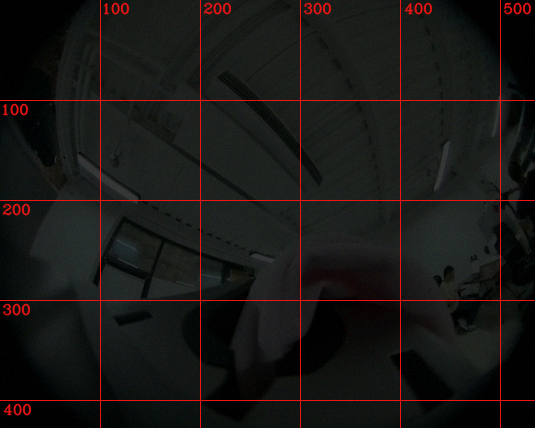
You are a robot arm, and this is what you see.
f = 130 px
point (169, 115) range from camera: 0.93 metres
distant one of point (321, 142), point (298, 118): point (321, 142)
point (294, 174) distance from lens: 1.30 metres
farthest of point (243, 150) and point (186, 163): point (186, 163)
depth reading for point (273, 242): 3.02 metres
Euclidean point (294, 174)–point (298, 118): 0.60 metres
